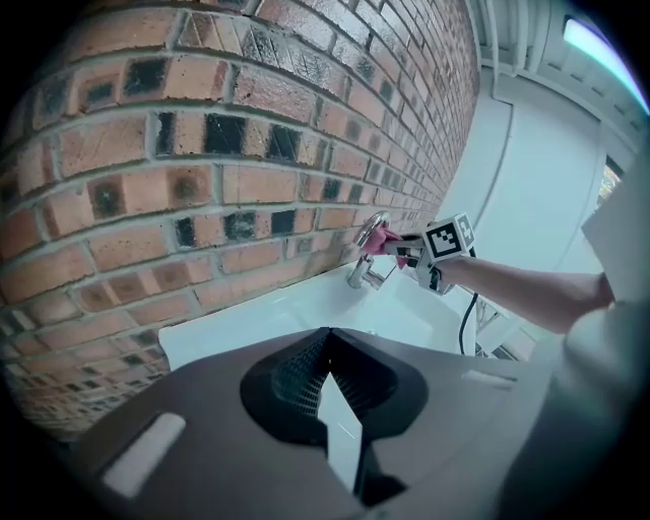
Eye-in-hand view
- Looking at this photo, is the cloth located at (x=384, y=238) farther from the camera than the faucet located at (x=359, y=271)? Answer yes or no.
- no
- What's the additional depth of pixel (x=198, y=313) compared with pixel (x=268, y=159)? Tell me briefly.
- My estimate is 45 millimetres.
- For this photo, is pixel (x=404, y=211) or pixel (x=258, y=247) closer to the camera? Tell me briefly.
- That would be pixel (x=258, y=247).
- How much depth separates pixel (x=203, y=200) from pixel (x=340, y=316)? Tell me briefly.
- Pixel (x=340, y=316) sits 233 millimetres further back.
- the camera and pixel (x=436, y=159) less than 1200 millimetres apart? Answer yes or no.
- yes
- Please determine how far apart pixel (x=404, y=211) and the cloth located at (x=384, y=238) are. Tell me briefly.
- Around 372 millimetres, point to point.
